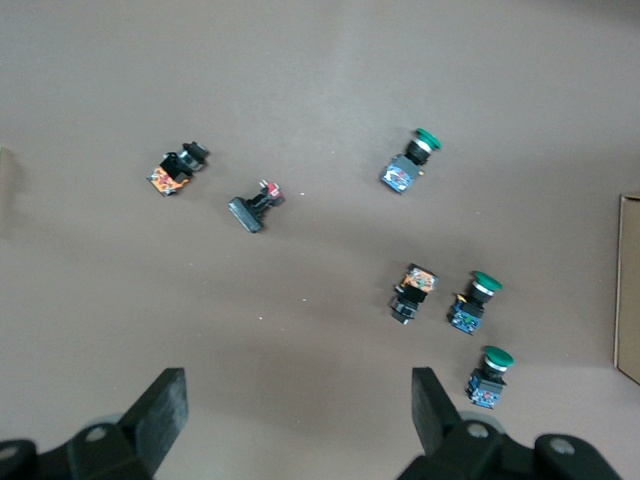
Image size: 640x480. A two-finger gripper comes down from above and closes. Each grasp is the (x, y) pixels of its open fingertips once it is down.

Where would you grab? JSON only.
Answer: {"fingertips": [[241, 185], [268, 234]]}

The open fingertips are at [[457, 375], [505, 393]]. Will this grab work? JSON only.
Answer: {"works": true}

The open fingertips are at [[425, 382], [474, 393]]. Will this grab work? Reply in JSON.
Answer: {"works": false, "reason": "finger_hits_object"}

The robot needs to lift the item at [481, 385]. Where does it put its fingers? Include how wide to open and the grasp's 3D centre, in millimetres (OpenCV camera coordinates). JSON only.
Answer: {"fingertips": [[460, 372], [511, 383]], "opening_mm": 73, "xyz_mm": [229, 192, 539]}

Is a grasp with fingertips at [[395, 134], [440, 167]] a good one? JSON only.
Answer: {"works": true}

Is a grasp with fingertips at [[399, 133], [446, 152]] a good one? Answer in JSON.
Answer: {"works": true}

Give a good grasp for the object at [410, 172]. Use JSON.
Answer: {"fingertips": [[390, 148], [428, 177]]}

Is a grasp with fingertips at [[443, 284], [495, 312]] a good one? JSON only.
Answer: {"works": true}

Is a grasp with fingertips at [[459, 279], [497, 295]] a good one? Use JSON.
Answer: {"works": true}

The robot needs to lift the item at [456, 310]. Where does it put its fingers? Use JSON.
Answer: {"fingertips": [[451, 290], [487, 307]]}

